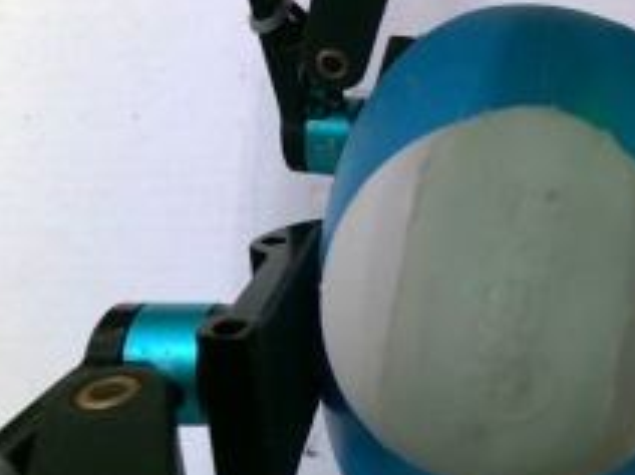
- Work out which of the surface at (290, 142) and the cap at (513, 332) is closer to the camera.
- the cap at (513, 332)
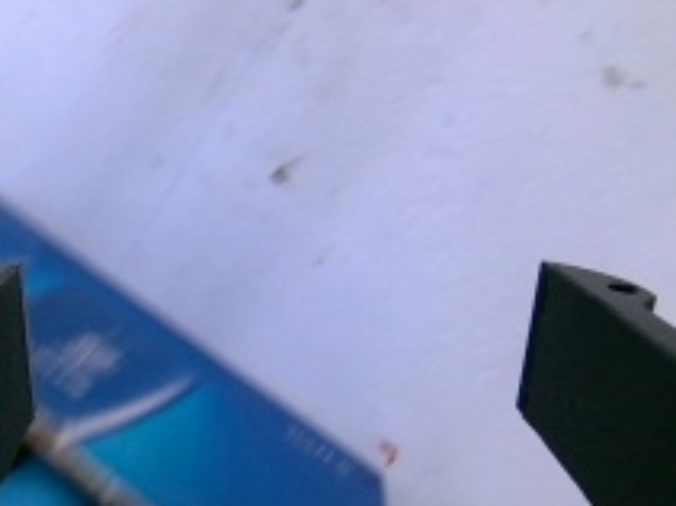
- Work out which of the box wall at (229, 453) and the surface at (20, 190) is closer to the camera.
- the box wall at (229, 453)
